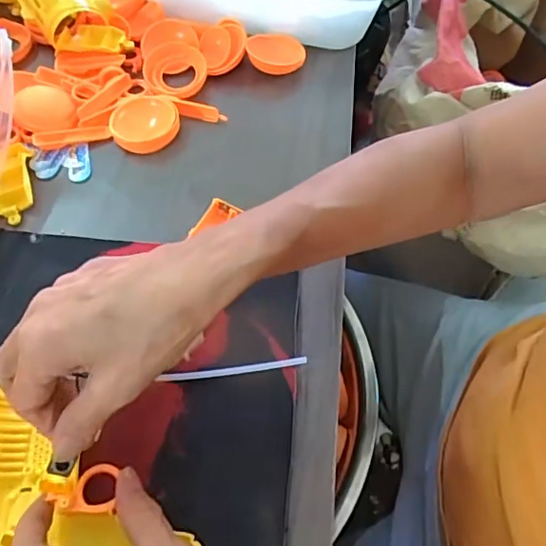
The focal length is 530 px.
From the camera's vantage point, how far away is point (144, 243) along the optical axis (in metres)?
0.398

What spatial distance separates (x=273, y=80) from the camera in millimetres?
495

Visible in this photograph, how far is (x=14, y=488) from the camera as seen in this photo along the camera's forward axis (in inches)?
12.27

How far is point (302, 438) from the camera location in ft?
1.094

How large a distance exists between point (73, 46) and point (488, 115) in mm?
378

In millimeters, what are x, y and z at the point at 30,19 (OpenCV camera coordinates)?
(-236, -247, 498)

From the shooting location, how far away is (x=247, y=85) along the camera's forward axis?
493 mm

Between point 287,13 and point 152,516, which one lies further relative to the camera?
point 287,13

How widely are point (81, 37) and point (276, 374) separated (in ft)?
1.202

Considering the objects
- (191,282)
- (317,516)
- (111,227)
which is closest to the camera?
(191,282)

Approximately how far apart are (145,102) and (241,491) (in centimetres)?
32.0

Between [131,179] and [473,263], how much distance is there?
1.304 feet

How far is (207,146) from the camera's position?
462 millimetres

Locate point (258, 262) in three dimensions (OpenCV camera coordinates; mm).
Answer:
(-7, -6, 250)

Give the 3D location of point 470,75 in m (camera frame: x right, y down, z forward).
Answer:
(0.205, -0.205, 0.524)

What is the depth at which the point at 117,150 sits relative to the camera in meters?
0.443

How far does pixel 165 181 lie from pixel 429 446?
0.319 meters

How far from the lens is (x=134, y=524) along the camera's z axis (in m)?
0.277

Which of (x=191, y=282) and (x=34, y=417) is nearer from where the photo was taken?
(x=191, y=282)

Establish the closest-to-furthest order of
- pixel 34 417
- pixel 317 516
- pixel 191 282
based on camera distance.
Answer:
pixel 191 282 < pixel 34 417 < pixel 317 516

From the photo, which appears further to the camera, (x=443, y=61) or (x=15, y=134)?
(x=443, y=61)

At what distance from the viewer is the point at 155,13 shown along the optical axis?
0.502 metres

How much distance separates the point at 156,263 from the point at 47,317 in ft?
0.175
